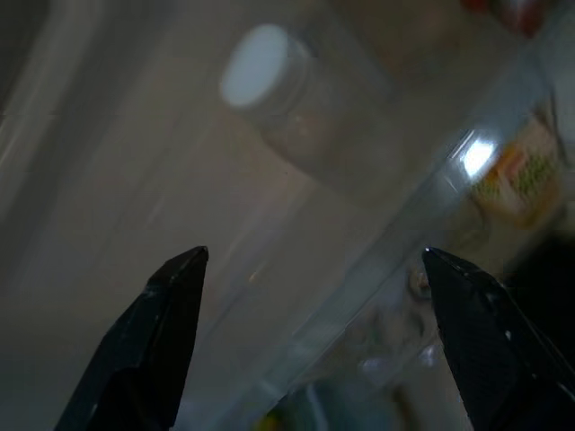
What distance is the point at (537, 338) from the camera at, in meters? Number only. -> 0.07
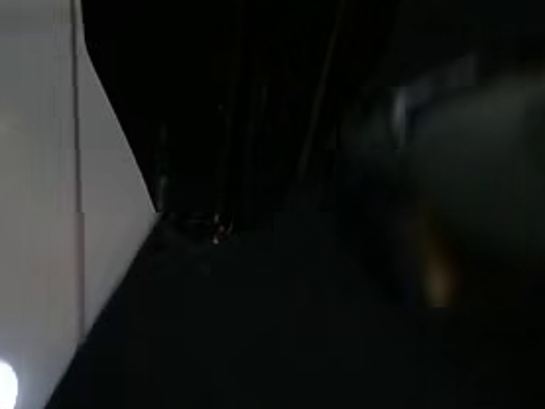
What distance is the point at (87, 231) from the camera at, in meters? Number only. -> 0.63
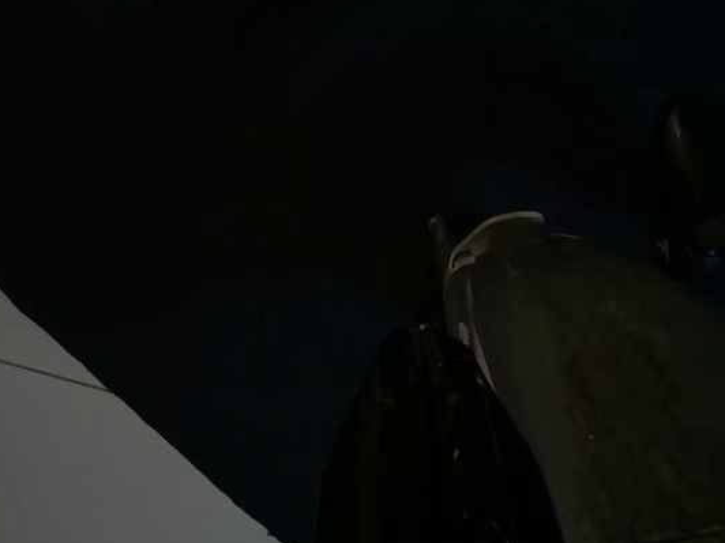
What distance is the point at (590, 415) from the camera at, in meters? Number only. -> 0.10
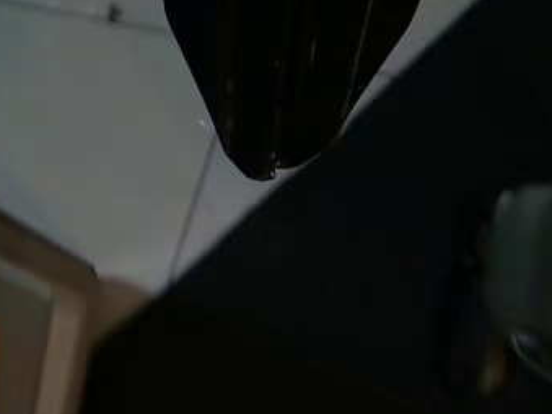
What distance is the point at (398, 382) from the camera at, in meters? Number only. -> 0.58
